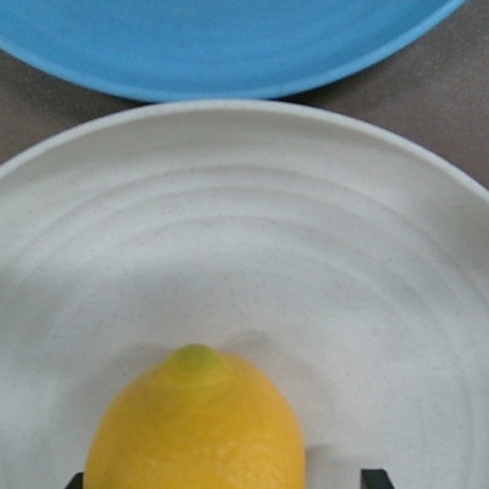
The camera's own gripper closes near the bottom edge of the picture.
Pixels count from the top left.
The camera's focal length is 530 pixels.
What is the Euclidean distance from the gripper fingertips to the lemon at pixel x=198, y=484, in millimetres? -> The distance separating the lemon at pixel x=198, y=484 from the fingertips is 42mm.
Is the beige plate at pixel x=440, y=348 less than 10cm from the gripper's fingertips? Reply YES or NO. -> YES
